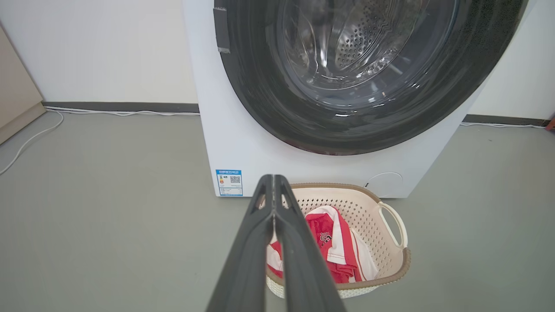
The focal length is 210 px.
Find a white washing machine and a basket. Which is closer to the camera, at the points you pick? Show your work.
White washing machine: at (338, 80), depth: about 45.2 cm
Basket: at (359, 205), depth: about 52.4 cm
Depths: 45.2 < 52.4
Answer: white washing machine
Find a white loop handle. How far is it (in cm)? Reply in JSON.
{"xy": [382, 204], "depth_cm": 49.8}
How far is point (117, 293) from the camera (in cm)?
44.9
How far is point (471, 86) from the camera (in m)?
0.385
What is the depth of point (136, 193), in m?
0.661
